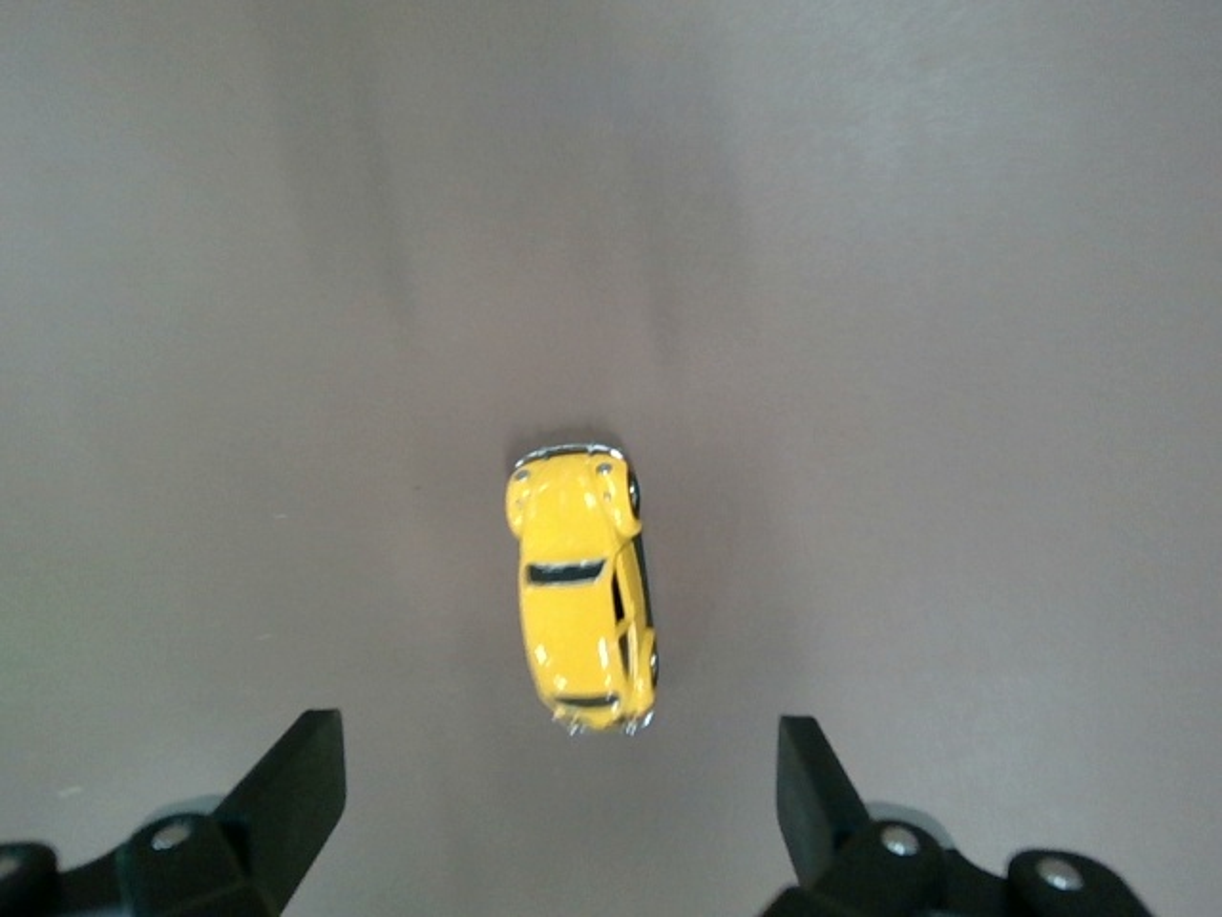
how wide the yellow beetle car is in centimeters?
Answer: 4.7
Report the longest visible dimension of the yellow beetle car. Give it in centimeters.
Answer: 10.6
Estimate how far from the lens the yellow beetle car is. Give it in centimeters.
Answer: 26.5
